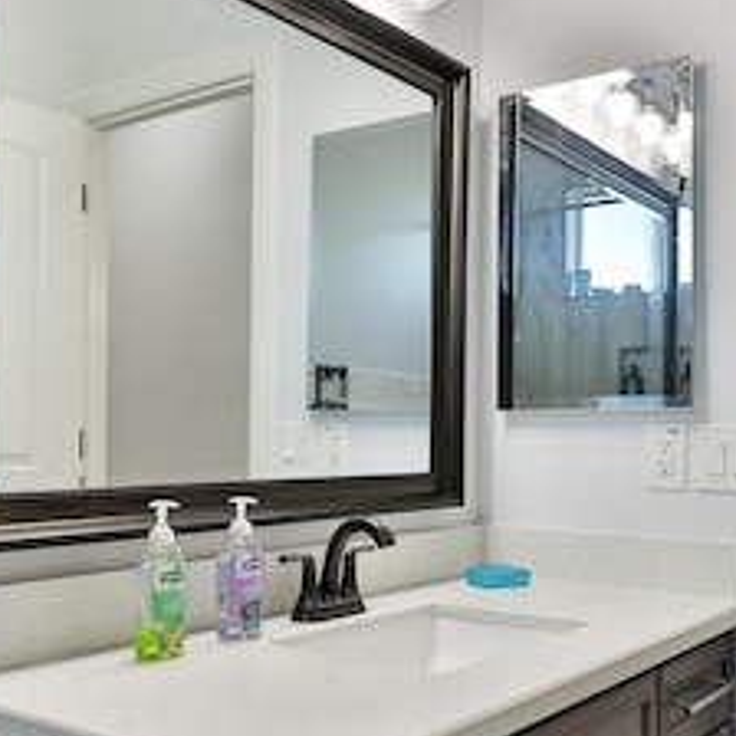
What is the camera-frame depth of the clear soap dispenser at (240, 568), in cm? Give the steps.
Edges: (240, 495), (240, 642)
Actual span parallel to the image plane ≈ 21.1 cm
Span in pixels = 642 - 495 = 147 px
Focal length ≈ 1050 px
Distance from the camera = focal length × actual span / span in pixels = 1050 × 21.1 / 147 = 150.7 cm
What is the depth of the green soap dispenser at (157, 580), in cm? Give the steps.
Edges: (168, 499), (158, 662)
Actual span parallel to the image plane ≈ 21.4 cm
Span in pixels = √((168 - 158)² + (662 - 499)²) = 163 px
Distance from the camera = focal length × actual span / span in pixels = 1050 × 21.4 / 163 = 137.9 cm
